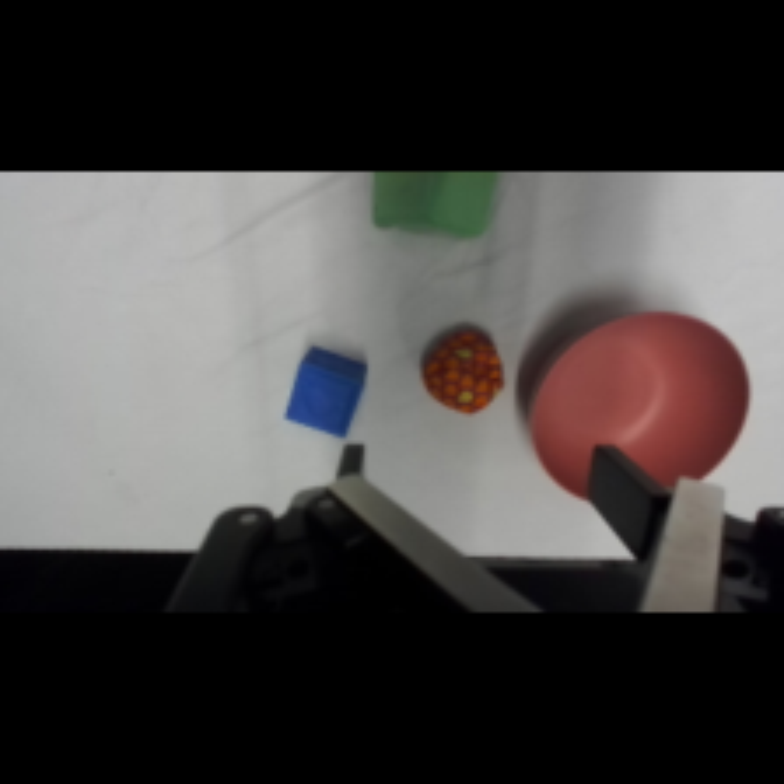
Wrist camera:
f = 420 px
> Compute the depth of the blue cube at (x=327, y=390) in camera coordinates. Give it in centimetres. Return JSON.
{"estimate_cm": 36.2}
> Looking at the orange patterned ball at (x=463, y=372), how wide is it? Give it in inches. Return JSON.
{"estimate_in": 2.6}
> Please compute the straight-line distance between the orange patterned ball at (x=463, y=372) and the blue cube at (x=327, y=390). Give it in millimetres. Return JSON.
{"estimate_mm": 117}
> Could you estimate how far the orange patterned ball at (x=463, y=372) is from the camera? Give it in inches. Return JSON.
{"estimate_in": 13.9}
